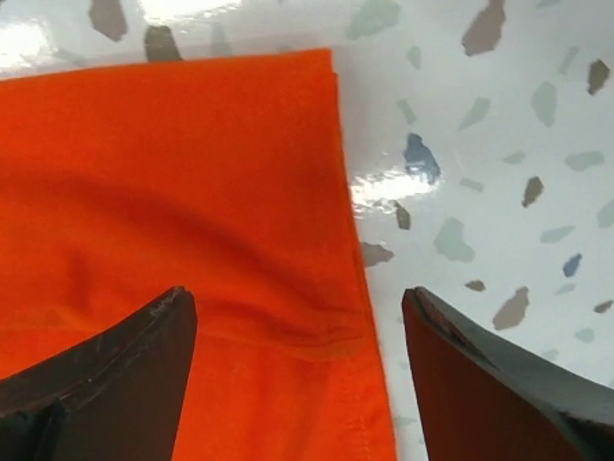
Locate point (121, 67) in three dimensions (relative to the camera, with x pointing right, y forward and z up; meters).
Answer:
(-0.065, 0.186, 0.057)

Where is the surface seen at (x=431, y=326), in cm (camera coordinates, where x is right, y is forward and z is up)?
(2.8, 12.1, -2.2)

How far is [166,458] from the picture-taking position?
121 millimetres

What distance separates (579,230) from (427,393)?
0.138m

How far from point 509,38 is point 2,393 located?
0.635 ft

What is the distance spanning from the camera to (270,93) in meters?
0.193

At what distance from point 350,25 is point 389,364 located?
14.4cm

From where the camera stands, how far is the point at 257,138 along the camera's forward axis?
197 mm

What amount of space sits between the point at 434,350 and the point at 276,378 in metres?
0.128

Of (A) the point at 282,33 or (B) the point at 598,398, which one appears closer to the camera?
(B) the point at 598,398

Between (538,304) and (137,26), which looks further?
(538,304)

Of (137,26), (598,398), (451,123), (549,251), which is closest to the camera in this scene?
(598,398)

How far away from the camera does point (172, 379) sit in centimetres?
12.6

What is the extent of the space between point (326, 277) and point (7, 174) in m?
0.125

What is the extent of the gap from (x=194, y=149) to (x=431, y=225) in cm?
9.8

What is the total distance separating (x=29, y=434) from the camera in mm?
61

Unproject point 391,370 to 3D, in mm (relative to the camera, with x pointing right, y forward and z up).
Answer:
(38, 242, -63)

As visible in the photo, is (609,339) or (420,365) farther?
(609,339)

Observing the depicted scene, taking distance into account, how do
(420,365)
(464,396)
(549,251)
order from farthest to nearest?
(549,251) → (420,365) → (464,396)

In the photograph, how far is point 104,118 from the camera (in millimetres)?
190

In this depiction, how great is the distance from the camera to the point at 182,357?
0.137 metres

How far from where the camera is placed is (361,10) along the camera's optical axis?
0.622ft

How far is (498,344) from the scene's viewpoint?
0.101 m
